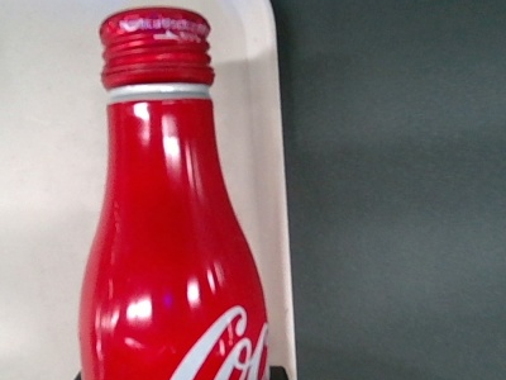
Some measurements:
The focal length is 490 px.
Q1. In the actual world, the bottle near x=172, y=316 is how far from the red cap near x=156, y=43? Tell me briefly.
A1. My estimate is 6.2 cm.

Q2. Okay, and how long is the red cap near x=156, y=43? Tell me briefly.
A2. That's around 2.4 cm.

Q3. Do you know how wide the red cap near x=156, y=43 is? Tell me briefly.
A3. 1.7 cm wide.

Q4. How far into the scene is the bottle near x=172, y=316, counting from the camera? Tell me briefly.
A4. The bottle near x=172, y=316 sits about 11.2 cm away.

